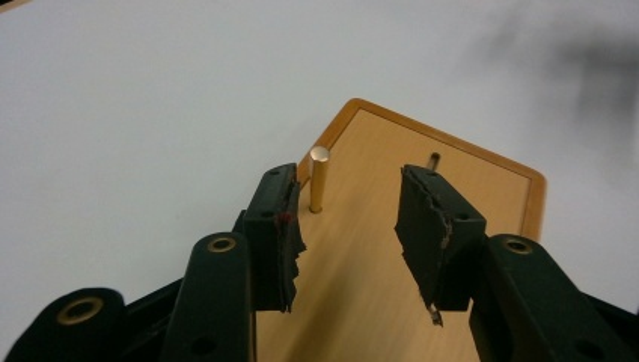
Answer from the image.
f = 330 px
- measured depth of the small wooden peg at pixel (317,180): 0.141 m
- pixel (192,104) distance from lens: 0.225 m
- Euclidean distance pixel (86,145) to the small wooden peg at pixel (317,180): 0.156 m
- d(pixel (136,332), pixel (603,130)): 0.300 m
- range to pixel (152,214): 0.175 m
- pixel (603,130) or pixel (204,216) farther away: pixel (603,130)
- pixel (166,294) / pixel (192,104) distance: 0.186 m
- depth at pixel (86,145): 0.200 m
